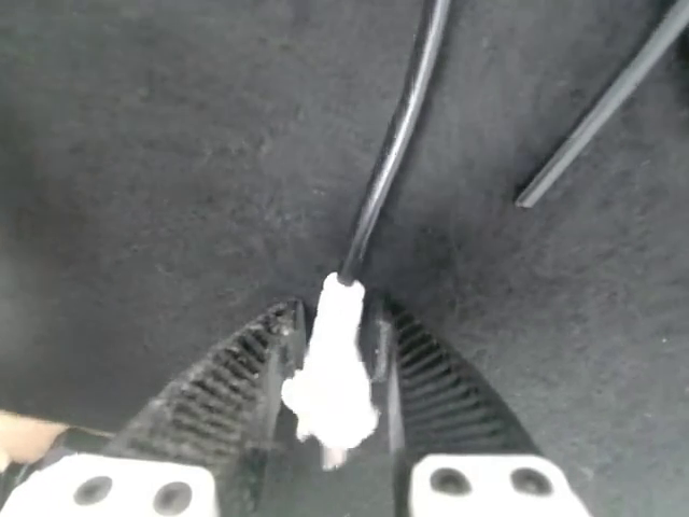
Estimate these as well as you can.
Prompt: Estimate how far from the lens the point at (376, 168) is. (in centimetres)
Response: 10.2

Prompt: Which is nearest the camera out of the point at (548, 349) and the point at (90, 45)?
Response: point at (90, 45)

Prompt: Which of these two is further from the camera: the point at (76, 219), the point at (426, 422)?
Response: point at (76, 219)

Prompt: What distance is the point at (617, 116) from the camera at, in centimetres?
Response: 9.7

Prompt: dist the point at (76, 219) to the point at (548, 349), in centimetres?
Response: 12.1

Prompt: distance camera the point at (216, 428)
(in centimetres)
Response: 8.6

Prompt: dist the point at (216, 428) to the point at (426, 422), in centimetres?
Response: 3.7

